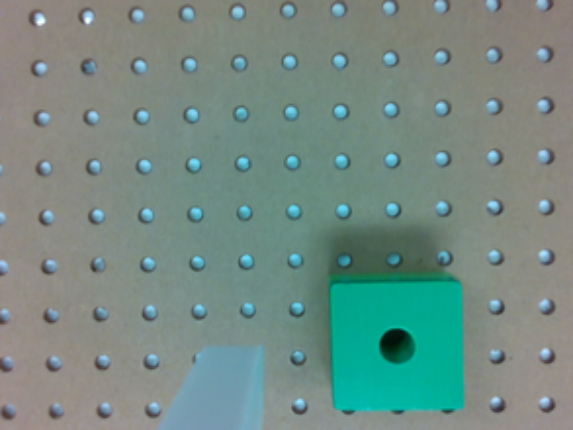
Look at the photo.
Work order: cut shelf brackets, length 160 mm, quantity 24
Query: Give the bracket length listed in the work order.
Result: 160 mm
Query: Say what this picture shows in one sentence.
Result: A green square block with a round hole in it sits on a brown board dotted with rows of small holes, with a pale grey piece at the bottom edge.
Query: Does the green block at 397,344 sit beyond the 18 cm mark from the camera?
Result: Yes
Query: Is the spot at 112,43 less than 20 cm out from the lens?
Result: No
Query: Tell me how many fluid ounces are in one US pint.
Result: There are 16 US fluid ounces in one US pint.
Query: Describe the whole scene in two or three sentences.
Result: A brown board with a regular grid of small, light-looking holes fills the view. A green square block with a dark round hole in its middle is at the lower right, casting a soft shadow above it. A pale grey tapered piece, probably part of the gripper, reaches in from the bottom edge.
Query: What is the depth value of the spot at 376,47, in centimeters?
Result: The spot at 376,47 sits about 30.0 cm away.
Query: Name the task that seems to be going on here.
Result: Possibly approaching a green block to pick it up
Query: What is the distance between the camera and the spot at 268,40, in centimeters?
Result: Looks like 30.1 cm.
